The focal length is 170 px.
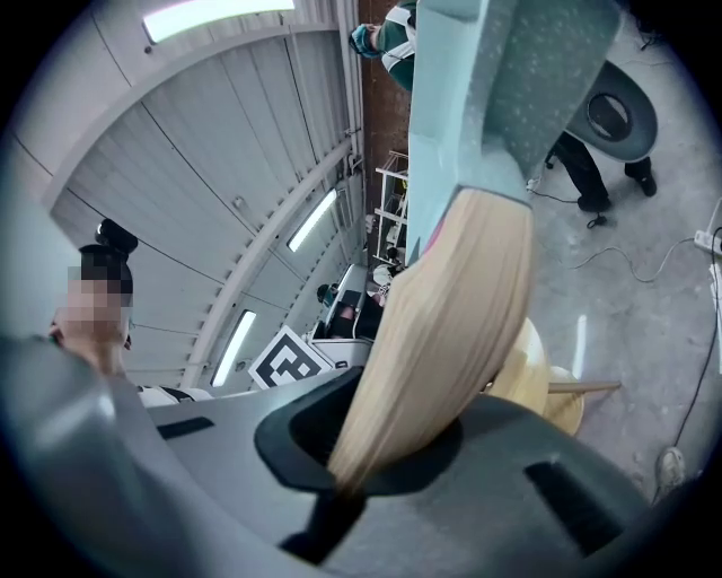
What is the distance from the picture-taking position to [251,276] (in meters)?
2.188

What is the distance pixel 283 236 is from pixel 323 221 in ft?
3.739

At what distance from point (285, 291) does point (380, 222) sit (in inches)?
98.14

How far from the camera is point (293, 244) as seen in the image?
2245mm

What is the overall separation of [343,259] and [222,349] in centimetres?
355.1

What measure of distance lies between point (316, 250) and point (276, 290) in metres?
1.304

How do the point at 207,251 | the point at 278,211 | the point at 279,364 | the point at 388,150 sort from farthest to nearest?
the point at 388,150 > the point at 278,211 > the point at 207,251 > the point at 279,364

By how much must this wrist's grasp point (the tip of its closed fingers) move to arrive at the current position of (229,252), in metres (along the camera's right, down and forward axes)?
(-1.565, -0.435, 1.585)

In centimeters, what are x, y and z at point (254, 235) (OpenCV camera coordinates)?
(-141.2, -64.3, 195.6)

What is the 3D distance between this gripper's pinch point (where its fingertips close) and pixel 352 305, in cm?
10.1

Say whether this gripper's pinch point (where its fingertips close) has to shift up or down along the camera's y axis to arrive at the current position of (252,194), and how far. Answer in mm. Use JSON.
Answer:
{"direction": "up", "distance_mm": 1098}

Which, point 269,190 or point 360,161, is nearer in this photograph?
point 269,190

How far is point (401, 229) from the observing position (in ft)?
11.593

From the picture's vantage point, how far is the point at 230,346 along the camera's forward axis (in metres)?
1.761

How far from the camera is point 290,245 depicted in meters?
2.199

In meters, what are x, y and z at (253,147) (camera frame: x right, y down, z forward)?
(-1.156, -1.453, 1.317)

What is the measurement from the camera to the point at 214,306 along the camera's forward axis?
1.694 metres

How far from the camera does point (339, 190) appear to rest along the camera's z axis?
300.4 centimetres

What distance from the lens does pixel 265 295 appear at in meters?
2.675

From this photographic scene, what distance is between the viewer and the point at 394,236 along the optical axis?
393.5 centimetres

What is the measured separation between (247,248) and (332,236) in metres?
2.444

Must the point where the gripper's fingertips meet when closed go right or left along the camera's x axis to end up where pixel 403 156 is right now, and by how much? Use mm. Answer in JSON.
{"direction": "right", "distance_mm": 718}

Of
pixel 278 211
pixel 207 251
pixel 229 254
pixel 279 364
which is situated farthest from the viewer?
pixel 278 211

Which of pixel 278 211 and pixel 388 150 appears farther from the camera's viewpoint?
pixel 388 150

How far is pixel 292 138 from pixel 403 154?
1.836m

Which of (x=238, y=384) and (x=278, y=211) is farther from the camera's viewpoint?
(x=238, y=384)

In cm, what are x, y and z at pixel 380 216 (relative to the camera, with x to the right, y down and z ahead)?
(38.7, -146.0, 346.4)
